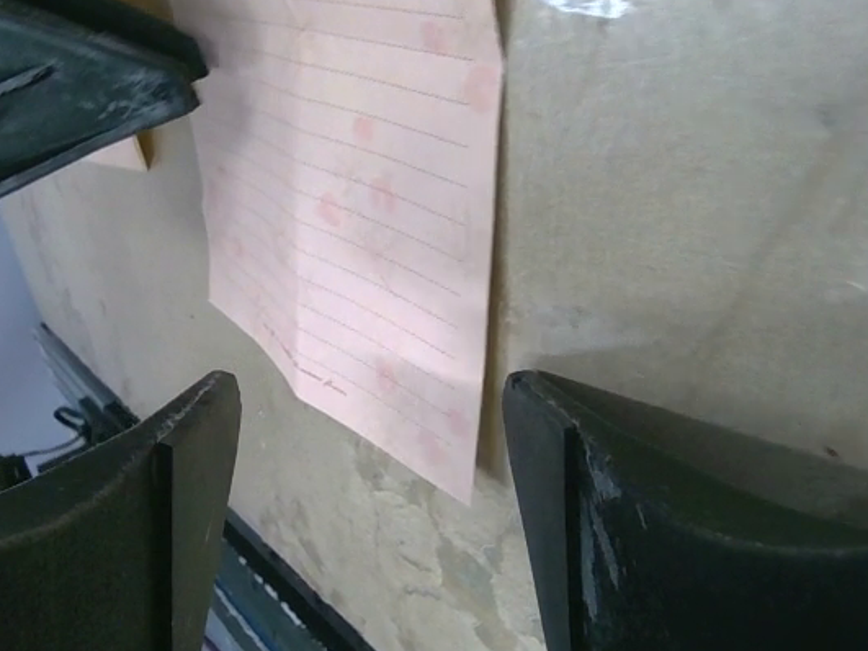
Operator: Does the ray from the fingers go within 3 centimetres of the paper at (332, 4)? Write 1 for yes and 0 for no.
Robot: 0
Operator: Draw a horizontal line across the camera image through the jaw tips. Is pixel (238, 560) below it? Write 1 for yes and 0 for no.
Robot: 1.
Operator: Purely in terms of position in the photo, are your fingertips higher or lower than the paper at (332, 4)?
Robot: Lower.
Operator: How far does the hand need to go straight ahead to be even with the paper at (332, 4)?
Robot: 7.1 centimetres.
